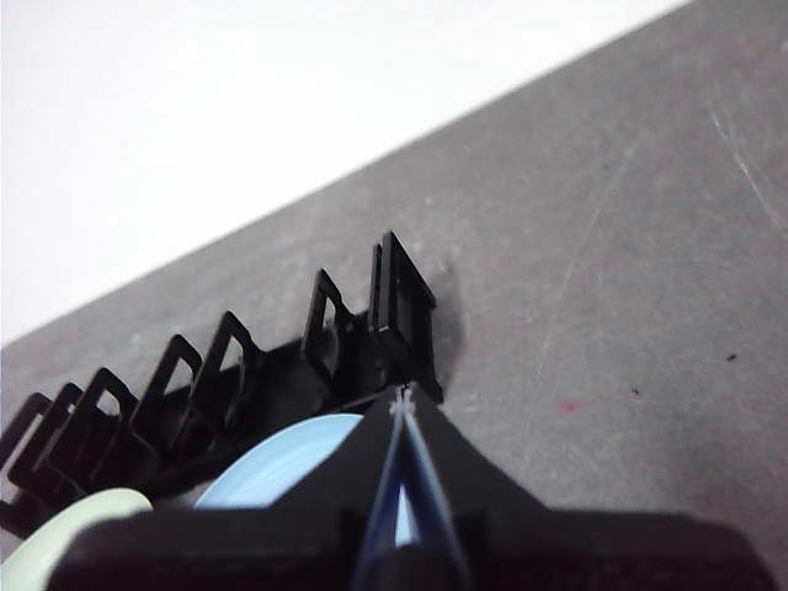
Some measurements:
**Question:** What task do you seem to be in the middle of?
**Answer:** Handling plates near a rack

**Question:** Please find the distance between the blue plate at [277, 462] and the gripper's fingertips.
**Answer:** 0.286 m

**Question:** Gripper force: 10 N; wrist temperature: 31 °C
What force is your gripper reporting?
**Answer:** My gripper is reporting a force of 10 N.

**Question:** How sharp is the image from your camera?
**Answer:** The image is rather soft and grainy, with the closest parts of the gripper blurred.

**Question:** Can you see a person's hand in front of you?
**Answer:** No, there is no person's hand in view.

